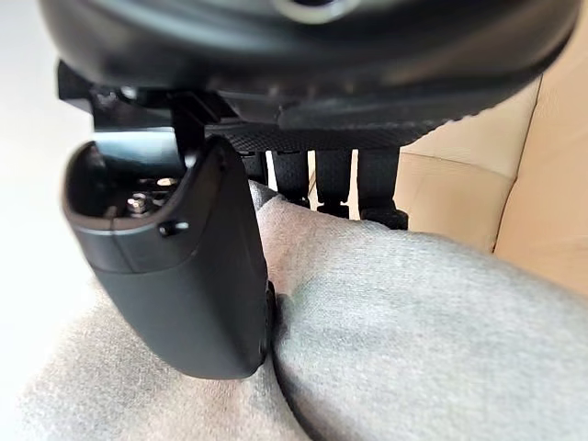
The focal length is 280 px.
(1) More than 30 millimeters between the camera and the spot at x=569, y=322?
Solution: Yes
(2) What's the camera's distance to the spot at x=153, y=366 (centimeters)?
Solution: 8.6 centimeters
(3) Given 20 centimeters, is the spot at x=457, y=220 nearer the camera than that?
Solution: No
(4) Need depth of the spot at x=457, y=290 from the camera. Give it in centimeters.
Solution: 7.3 centimeters
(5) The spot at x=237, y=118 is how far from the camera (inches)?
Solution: 2.6 inches
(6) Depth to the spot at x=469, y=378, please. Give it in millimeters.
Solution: 66 millimeters
